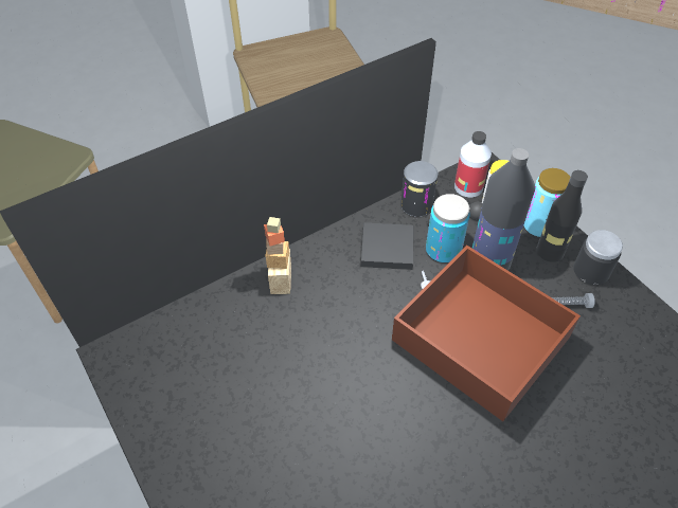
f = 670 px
* **the can at (418, 188) → the jar at (545, 198) length (feet):** 0.9
* **the bin at (484, 330) → the bolt at (577, 301) length (feet):** 0.7
* **the surface at (429, 507) → the surface at (488, 348) length (feet):** 1.1
* **the surface at (288, 410) → the surface at (629, 364) length (feet):** 2.2
